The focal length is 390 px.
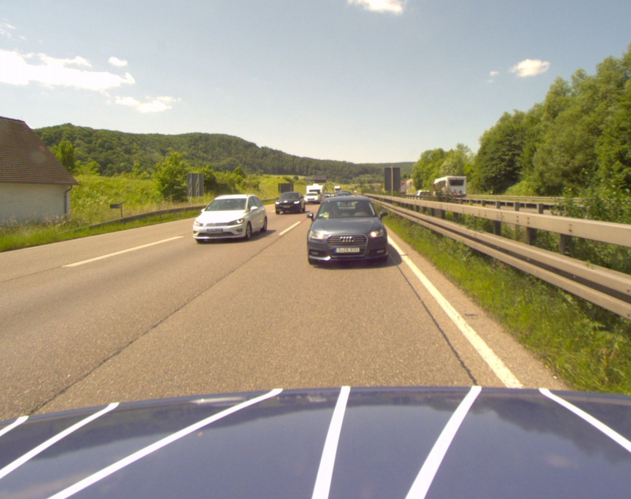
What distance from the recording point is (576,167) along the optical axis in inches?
1479

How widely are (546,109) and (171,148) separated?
48657 millimetres

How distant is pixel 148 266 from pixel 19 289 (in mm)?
2398

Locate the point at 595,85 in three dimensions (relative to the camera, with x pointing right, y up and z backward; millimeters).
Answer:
(29329, 16967, -36027)

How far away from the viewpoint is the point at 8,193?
2242cm

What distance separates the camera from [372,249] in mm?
8086

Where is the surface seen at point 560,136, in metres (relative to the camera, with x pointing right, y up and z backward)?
(26.24, 11.91, -37.79)

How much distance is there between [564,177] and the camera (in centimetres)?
3810

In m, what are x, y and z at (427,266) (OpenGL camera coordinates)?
(2.35, -0.34, -7.95)

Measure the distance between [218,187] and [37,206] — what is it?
89.9 feet

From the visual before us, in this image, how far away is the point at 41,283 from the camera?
28.2ft

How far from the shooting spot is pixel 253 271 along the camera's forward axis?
28.3 feet

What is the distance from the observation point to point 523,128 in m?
53.5

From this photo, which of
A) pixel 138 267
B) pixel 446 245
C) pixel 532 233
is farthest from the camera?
pixel 138 267

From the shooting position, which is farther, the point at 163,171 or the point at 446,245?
the point at 163,171

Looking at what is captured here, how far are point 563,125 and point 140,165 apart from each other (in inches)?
2073

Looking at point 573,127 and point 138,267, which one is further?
point 573,127

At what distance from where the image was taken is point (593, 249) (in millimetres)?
3546

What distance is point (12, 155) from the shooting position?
2349 centimetres

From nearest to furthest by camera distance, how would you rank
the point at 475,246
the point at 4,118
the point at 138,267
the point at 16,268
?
1. the point at 475,246
2. the point at 138,267
3. the point at 16,268
4. the point at 4,118

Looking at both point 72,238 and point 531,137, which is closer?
point 72,238

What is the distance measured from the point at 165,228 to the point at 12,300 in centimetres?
1389

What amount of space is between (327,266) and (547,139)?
45.7 metres
